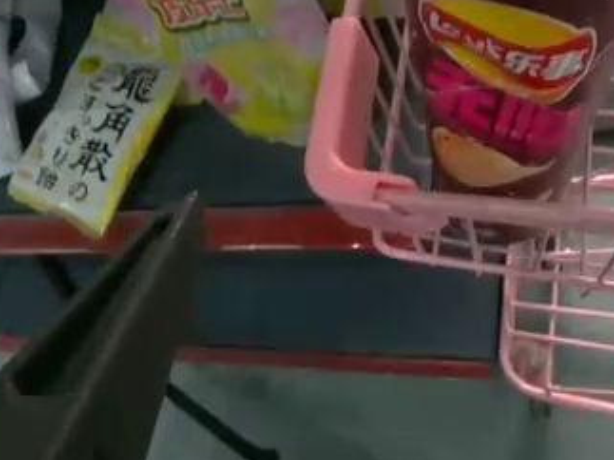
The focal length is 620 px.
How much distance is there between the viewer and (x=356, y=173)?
216 mm

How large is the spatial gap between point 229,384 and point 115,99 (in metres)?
0.59

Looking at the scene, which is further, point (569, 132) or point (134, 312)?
point (569, 132)

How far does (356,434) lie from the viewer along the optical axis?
0.92 m

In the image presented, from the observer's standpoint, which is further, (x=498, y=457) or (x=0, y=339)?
(x=0, y=339)

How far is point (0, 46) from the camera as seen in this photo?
62.6 cm

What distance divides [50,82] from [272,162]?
0.27 meters

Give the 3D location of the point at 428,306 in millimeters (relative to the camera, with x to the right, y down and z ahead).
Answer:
(162, 103, 815)

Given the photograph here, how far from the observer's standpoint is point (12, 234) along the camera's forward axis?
62.8 centimetres

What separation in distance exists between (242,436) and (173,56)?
0.70 meters

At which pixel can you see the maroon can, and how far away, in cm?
(521,75), 16.7 cm

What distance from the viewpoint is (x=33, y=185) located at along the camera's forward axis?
0.57 meters

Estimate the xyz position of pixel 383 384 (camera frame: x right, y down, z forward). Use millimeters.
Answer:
(115, 232, 925)

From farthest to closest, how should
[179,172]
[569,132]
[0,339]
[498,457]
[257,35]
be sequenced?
[0,339]
[498,457]
[179,172]
[257,35]
[569,132]

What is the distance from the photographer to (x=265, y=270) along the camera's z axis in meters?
0.94

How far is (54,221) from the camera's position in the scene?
0.59m

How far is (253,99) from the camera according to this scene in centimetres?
46.7

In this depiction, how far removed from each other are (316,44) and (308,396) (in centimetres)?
68.1
